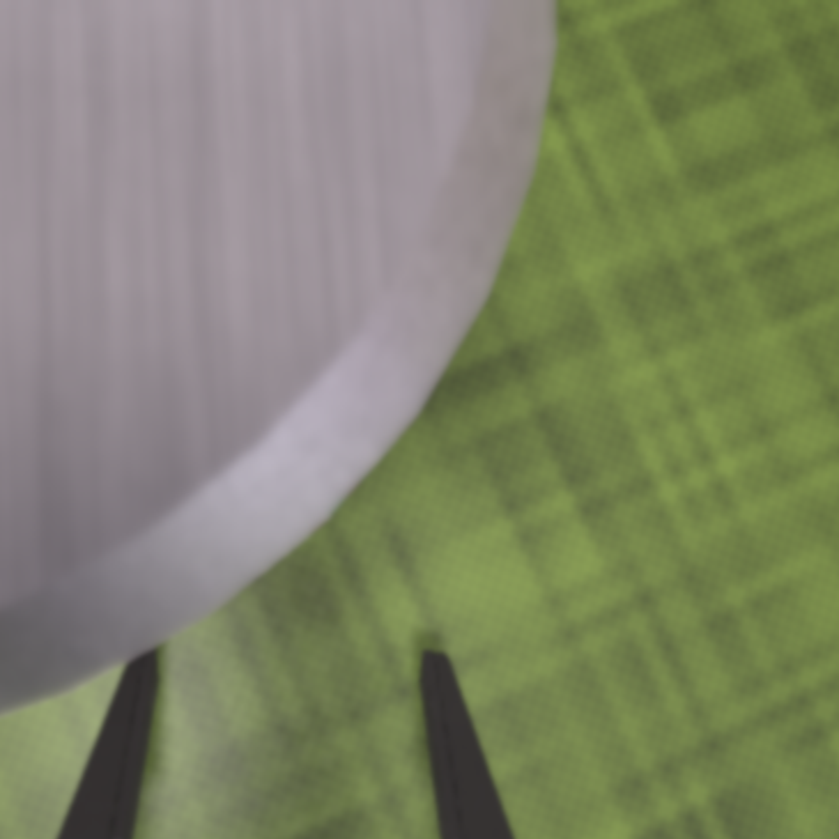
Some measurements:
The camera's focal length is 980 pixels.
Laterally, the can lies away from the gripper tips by 0.2 inches left.
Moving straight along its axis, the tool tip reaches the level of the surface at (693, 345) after 1.6 inches.
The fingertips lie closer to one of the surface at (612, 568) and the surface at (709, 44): the surface at (612, 568).
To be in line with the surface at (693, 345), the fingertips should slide 2.6 inches right.
